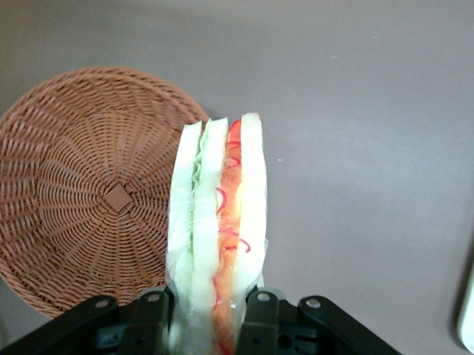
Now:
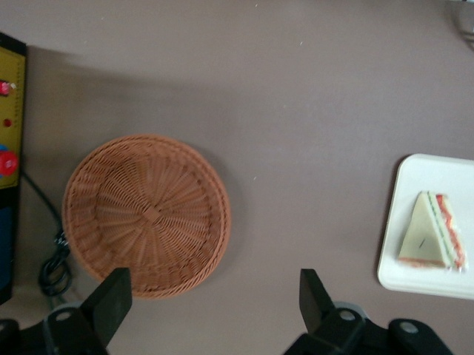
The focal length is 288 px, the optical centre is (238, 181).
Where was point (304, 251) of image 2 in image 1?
[344, 279]
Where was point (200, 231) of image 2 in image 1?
hidden
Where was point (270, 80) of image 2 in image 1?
[316, 17]
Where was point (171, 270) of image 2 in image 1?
[139, 287]
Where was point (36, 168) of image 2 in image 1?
out of view
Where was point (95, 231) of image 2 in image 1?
[31, 216]
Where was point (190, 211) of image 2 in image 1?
hidden
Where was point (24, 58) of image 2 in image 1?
out of view
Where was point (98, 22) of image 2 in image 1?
out of view
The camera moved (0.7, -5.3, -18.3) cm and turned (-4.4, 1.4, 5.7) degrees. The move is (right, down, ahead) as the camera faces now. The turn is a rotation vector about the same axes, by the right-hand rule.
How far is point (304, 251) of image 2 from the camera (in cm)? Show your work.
Same point in image 1: (344, 279)
Lens distortion: small
With the camera's turn undone = (344, 279) rotated by (4.4, -1.4, -5.7) degrees = (342, 244)
Parallax in x = 342 − 304 = 38 px
Pixels from centre = 342 − 238 = 104 px
Depth = (focal length × move right − pixels from centre × move ahead) / parallax = (288 × 0.7 − 104 × (-18.3)) / 38 = (201.6 − (-1903.2)) / 38 = 2104.8 / 38 = 55.4 cm
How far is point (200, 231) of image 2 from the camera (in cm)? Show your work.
Same point in image 1: hidden, so can't triangulate
Depth by eye ≈ 53.7 cm
